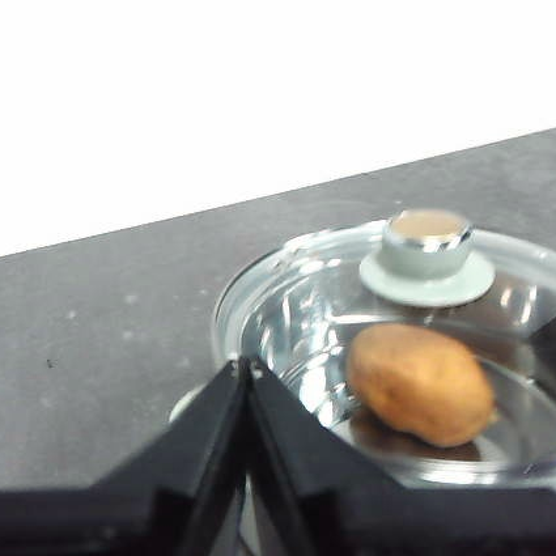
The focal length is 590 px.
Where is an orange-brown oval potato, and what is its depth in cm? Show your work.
Location: (414, 374)
Edges: (401, 429), (440, 334)
Size in the image = √((440 − 401)² + (429 − 334)²) = 103 px
Physical size ≈ 6.4 cm
Distance from the camera = focal length × physical size / size in the image = 590 × 6.4 / 103 = 36.7 cm
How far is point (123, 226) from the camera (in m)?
0.838
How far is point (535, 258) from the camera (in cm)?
38.5
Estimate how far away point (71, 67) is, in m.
0.726
